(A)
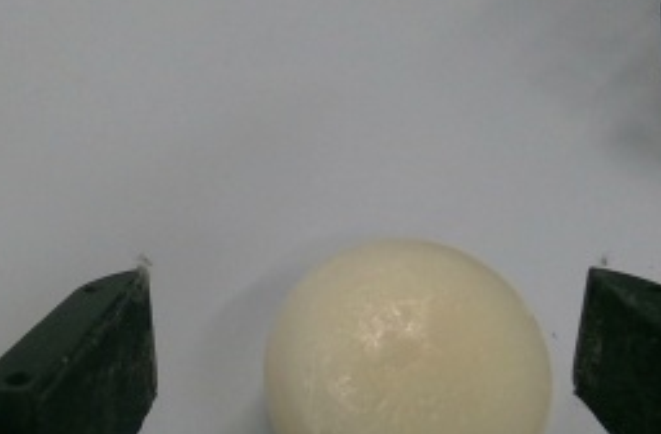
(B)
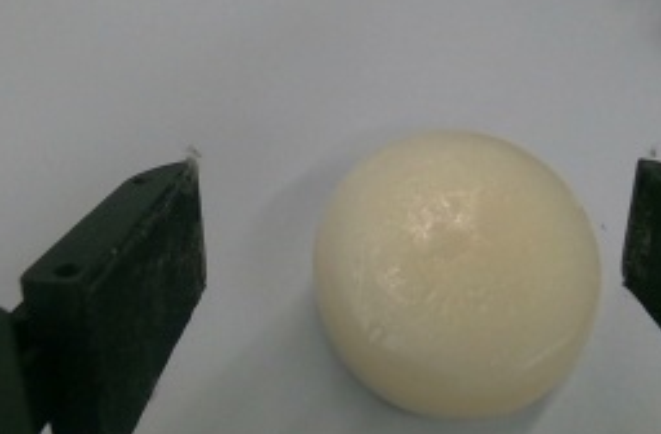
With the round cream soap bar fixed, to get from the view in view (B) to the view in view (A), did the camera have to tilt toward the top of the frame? yes
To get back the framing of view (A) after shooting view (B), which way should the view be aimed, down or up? up
